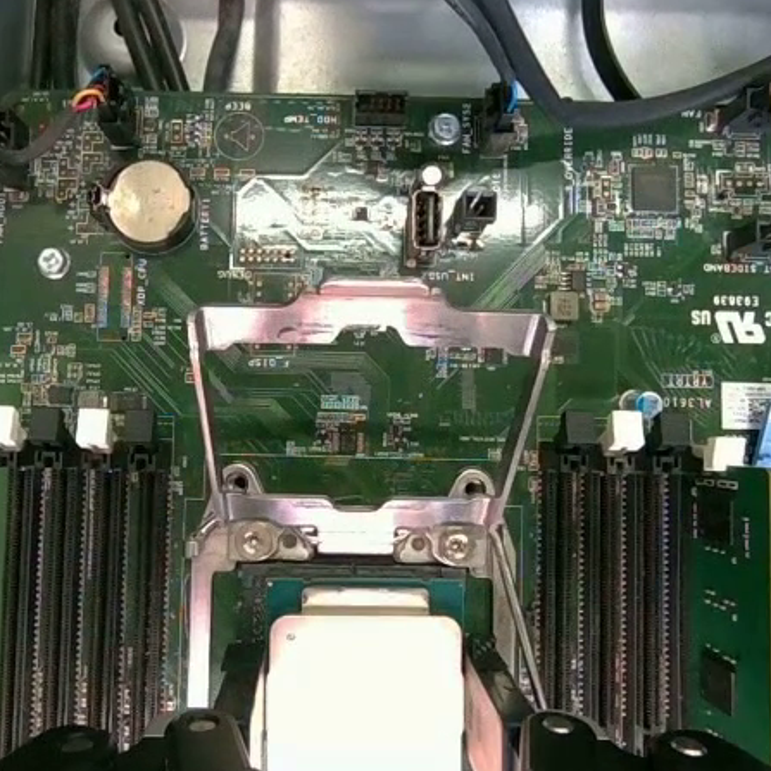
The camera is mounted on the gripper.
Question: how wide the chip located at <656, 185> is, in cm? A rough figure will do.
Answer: That'd be about 1 cm.

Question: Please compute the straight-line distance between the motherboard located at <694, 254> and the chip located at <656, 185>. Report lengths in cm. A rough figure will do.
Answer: Roughly 2 cm.

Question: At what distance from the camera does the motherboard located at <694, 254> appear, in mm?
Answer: Estimated at 166 mm.

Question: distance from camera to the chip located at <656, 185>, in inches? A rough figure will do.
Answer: It's roughly 7 in from the lens.

